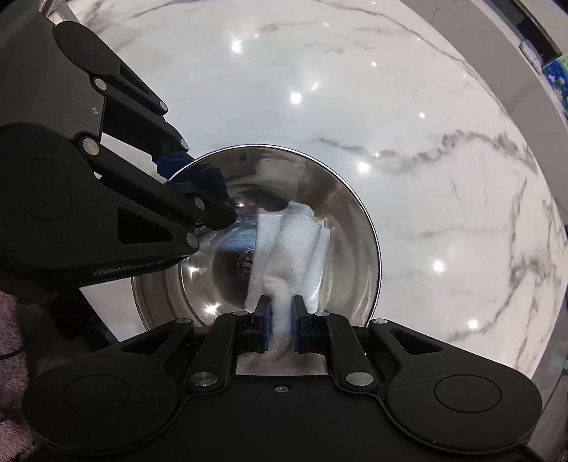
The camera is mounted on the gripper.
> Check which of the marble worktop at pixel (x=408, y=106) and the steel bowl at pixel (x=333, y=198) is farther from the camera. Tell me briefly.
The marble worktop.
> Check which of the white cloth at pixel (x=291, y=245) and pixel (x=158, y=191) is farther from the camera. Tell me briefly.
The white cloth at pixel (x=291, y=245).
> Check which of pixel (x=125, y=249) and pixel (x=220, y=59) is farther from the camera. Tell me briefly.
Pixel (x=220, y=59).
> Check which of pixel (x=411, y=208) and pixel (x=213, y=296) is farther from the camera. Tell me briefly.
Pixel (x=411, y=208).
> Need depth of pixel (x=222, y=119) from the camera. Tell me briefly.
Maybe 0.199 meters.
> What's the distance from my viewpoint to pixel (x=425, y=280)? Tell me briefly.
About 0.214 meters.
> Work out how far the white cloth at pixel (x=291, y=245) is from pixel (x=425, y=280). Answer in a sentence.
That's roughly 0.150 meters.
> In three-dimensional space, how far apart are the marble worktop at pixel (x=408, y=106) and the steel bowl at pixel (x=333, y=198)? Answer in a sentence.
It's about 0.182 meters.
